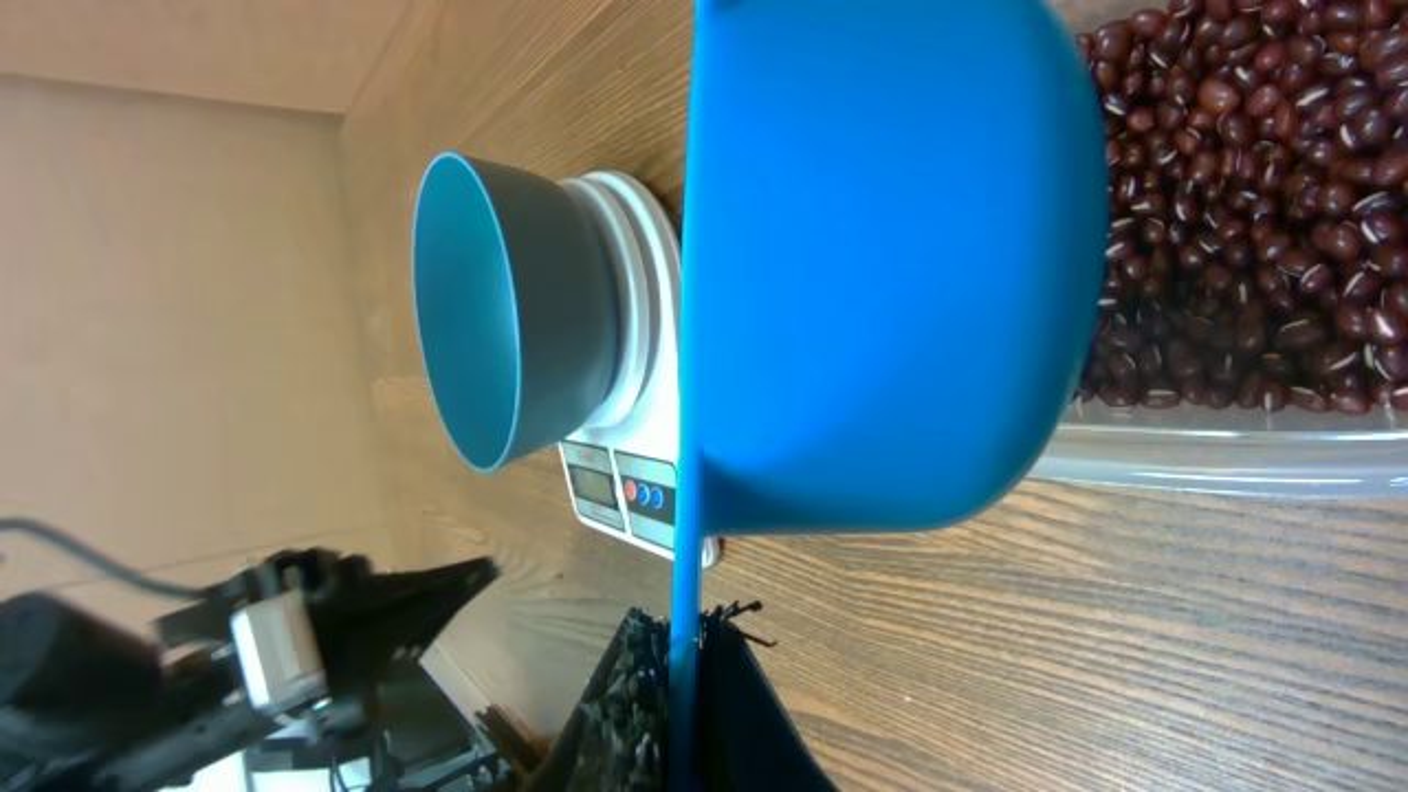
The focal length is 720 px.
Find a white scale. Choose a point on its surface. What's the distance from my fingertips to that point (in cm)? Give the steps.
Where the fingertips would meet: at (695, 654), depth ≈ 9.5 cm
White scale: at (623, 447), depth ≈ 41.7 cm
Forward = object depth - fingertip depth = 41.7 - 9.5 = 32.2 cm
Right of the fingertips ≈ -4.3 cm
Down from the fingertips ≈ -0.3 cm
Straight-line distance = √(forward² + right² + down²) = √(32.2² + (-4.3)² + (-0.3)²) = 32.5 cm
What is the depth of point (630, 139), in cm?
41.3
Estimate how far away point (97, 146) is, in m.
0.766
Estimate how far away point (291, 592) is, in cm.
30.4
